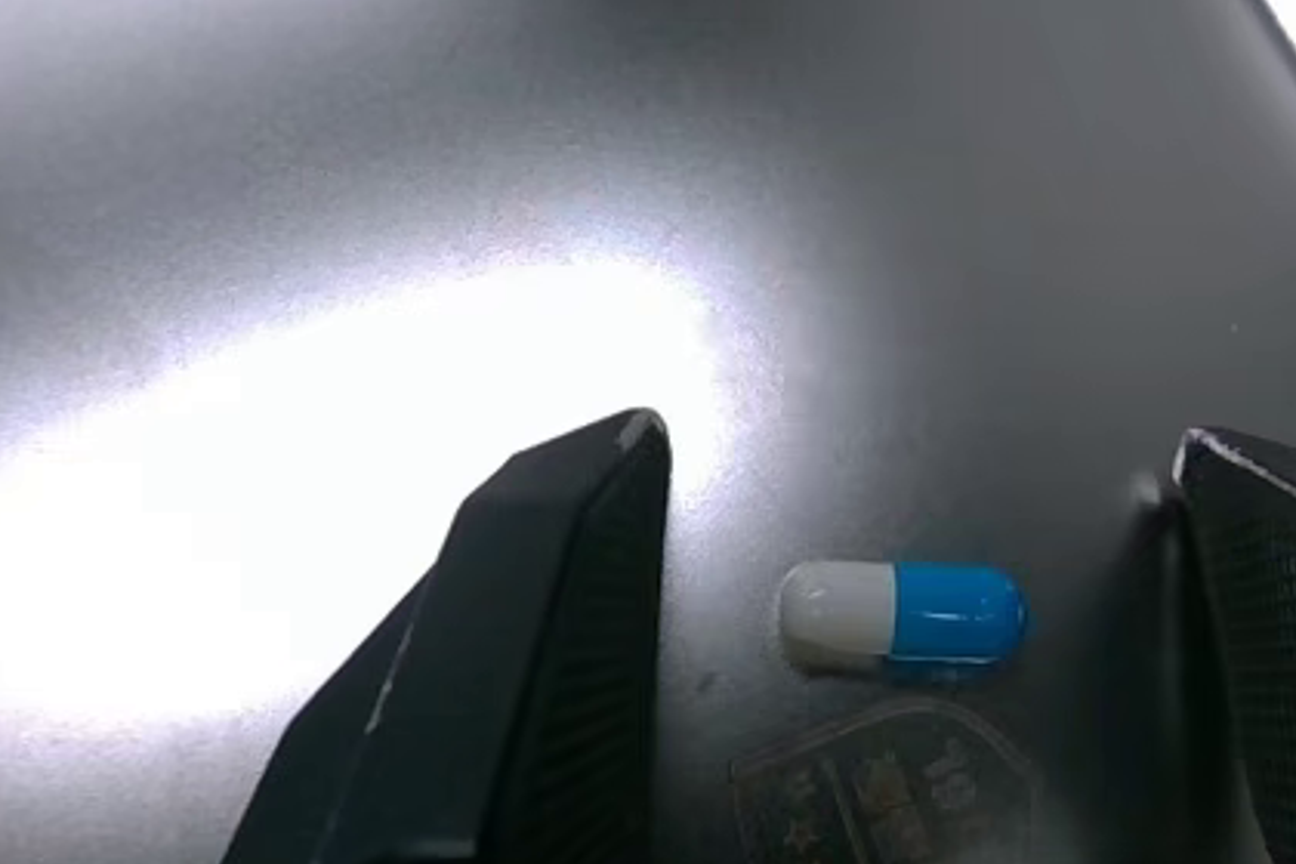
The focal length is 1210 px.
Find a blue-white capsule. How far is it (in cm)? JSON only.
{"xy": [850, 612], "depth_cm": 9.8}
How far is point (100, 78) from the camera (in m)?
0.112
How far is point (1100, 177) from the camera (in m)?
0.119
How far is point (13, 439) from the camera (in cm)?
9.8
